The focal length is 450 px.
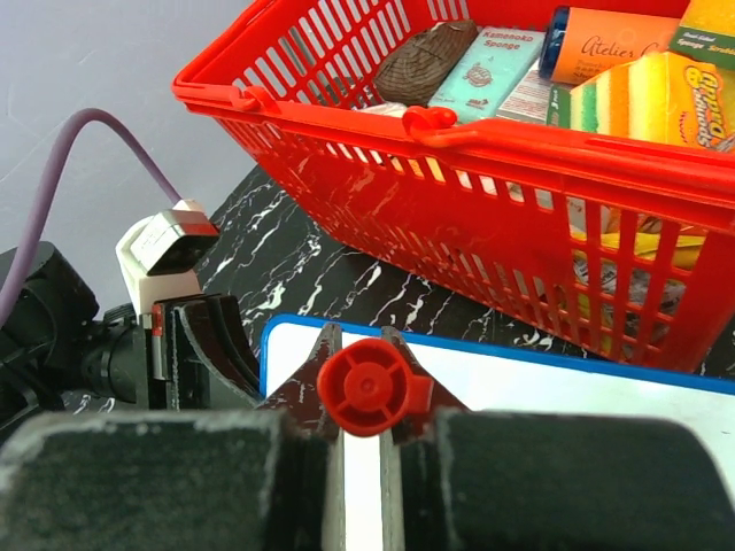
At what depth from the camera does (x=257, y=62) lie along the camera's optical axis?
0.429m

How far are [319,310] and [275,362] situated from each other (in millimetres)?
208

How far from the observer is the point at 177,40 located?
629 mm

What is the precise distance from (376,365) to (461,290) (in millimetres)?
340

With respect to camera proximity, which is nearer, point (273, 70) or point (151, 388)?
point (151, 388)

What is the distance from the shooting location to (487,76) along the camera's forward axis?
422 mm

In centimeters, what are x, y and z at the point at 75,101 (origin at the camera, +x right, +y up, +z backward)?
(-37.8, 22.8, -56.6)

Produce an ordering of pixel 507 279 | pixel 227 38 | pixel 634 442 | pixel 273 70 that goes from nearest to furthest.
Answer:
pixel 634 442, pixel 507 279, pixel 227 38, pixel 273 70

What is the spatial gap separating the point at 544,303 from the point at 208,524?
1.024 feet

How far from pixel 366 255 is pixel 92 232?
40.2 centimetres

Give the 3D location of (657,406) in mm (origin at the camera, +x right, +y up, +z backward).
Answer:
(125, -55, -195)

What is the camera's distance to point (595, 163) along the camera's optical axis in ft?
0.508

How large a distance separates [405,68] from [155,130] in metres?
0.398

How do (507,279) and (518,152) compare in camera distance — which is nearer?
(518,152)

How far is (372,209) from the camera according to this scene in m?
0.363

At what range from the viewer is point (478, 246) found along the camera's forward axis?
0.300 m

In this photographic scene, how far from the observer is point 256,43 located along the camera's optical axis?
1.363 feet

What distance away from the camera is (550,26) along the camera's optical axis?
359 mm

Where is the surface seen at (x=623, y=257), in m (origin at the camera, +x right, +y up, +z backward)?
(0.117, 0.011, -0.209)

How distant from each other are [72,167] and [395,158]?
517 millimetres

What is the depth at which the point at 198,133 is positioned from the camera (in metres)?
0.688

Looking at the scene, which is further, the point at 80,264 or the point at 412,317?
the point at 80,264

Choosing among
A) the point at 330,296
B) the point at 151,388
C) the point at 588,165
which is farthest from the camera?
the point at 330,296
